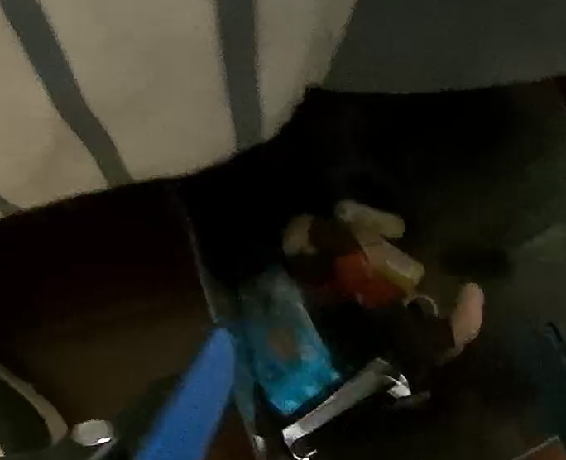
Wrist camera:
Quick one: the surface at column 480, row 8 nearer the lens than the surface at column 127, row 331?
Yes
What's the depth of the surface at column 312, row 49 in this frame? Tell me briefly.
That's 13.8 centimeters.
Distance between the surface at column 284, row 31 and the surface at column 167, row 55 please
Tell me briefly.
The distance is about 3.0 centimeters.
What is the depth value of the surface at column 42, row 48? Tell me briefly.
I'd estimate 10.0 centimeters.
